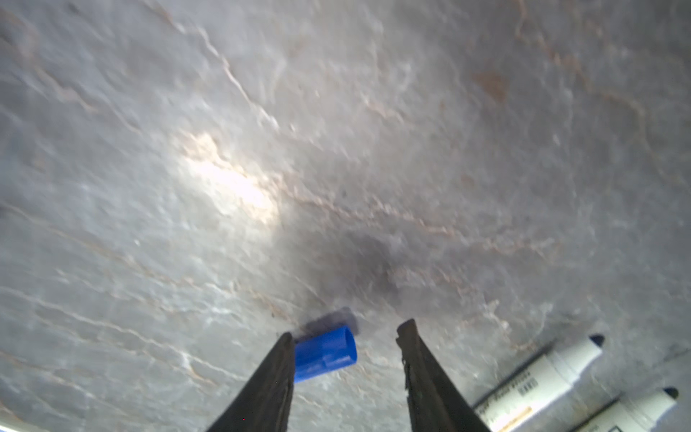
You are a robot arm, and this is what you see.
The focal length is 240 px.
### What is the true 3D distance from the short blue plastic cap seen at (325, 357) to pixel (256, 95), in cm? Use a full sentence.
The real-world distance between the short blue plastic cap seen at (325, 357) and pixel (256, 95) is approximately 9.4 centimetres.

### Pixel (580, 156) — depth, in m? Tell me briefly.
The camera is separated from pixel (580, 156) by 0.083 metres.

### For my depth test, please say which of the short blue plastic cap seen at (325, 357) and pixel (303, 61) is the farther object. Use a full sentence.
For the short blue plastic cap seen at (325, 357) versus pixel (303, 61), the deeper object is the short blue plastic cap seen at (325, 357).

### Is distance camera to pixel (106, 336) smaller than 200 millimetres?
Yep

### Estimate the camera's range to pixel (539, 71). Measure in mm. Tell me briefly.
Looking through the camera, pixel (539, 71) is about 73 millimetres away.

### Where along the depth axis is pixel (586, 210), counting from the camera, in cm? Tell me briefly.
From the lens, pixel (586, 210) is about 9.1 centimetres away.

